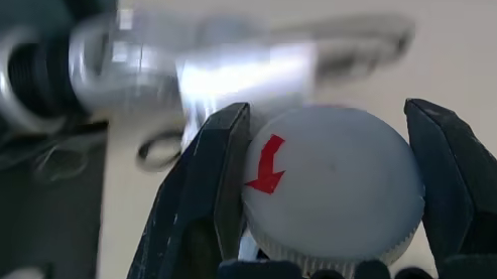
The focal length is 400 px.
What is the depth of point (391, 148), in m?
0.114
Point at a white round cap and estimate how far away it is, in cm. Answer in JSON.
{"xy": [333, 192], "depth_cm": 10.4}
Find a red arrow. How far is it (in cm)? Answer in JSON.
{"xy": [267, 179], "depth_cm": 10.6}
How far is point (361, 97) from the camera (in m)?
0.485
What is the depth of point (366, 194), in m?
0.104
